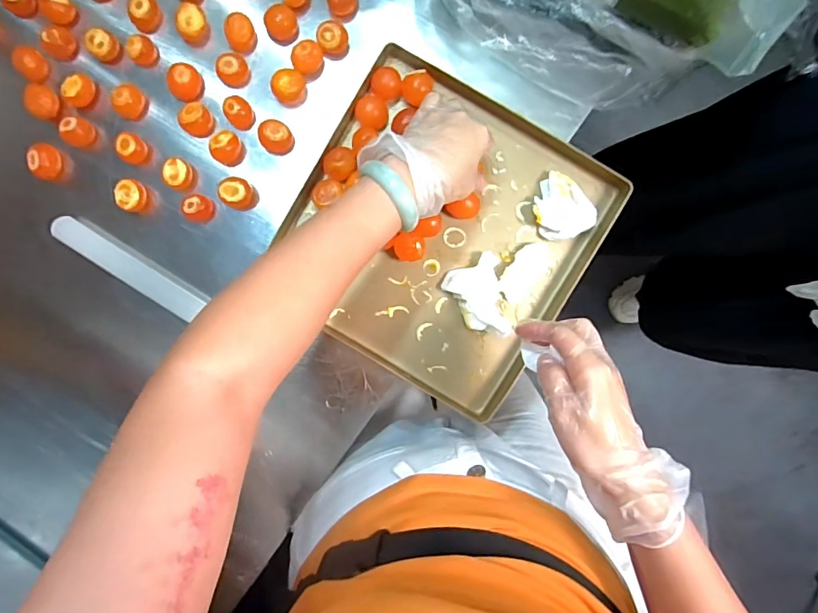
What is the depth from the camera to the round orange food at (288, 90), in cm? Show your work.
Edges: (288, 68), (288, 107)
Real size across the line of sight ≈ 4.0 cm
Apparent size = 107 - 68 = 39 px
Focal length ≈ 470 px
Depth = focal length · real size / apparent size = 470 · 4.0 / 39 = 48.2 cm
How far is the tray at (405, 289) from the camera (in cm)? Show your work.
Edges: (317, 162), (563, 306)
Real size across the line of sight ≈ 29.2 cm
Apparent size = √((563 - 317)² + (306 - 162)²) = 285 px
Depth = focal length · real size / apparent size = 470 · 29.2 / 285 = 48.2 cm
